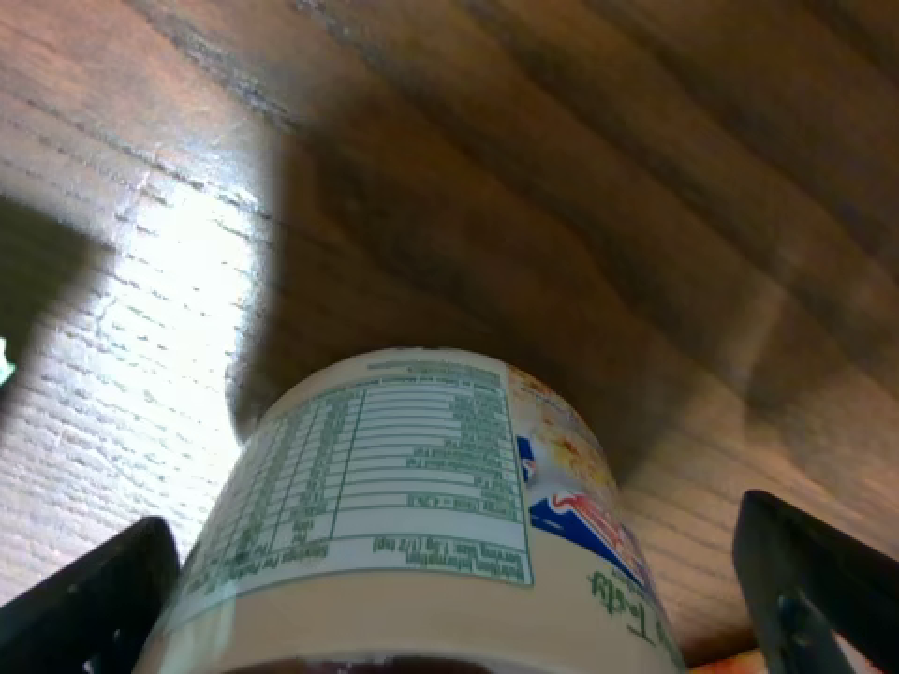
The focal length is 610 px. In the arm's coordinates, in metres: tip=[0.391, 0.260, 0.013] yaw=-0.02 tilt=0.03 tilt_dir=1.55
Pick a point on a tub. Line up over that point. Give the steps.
Tub: at (429, 515)
Going straight down, the gripper lands at: (440, 474)
Offset right in the picture ~ -0.001 m
Offset up in the picture ~ 0.026 m, ignoring height (the point only appears below the landing spot because of the viewpoint)
Picture right, in the arm's axes = (cos(yaw), sin(yaw)) = (cos(-0.02), sin(-0.02)) = (1.000, -0.020)
Picture up, in the arm's axes = (-sin(yaw), cos(yaw)) = (0.020, 1.000)
Move = offset right * picture right + offset up * picture up = -0.001 * (1.000, -0.020) + 0.026 * (0.020, 1.000) = (0.000, 0.026) m
New position = tip + move = (0.391, 0.260) + (0.000, 0.026) = (0.391, 0.286) m
Length of the move = sqrt(0.000**2 + 0.026**2) = 0.026 m
Already lined up (within 0.02 m)? 0.026 >= 0.02, so no
